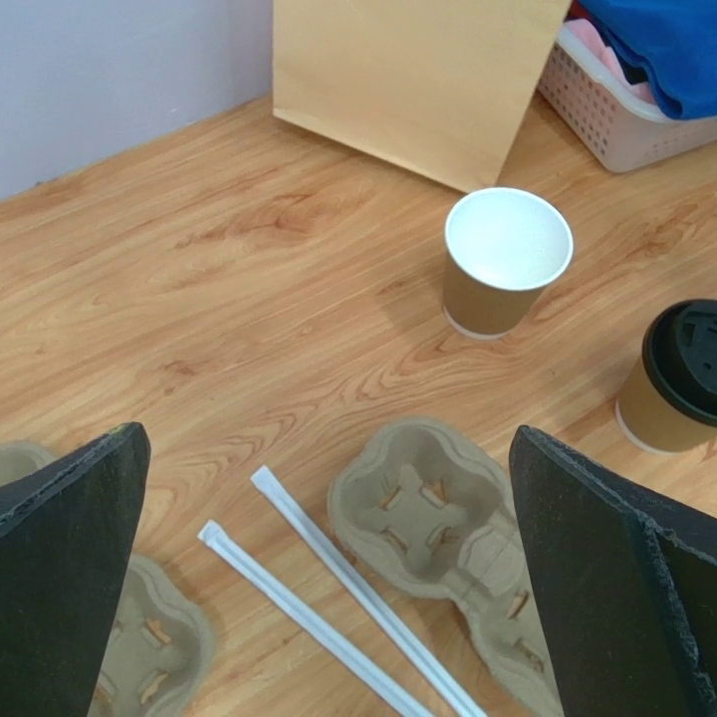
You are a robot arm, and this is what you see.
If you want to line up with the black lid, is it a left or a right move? Looks like right.
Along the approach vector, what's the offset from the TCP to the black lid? 0.182 m.
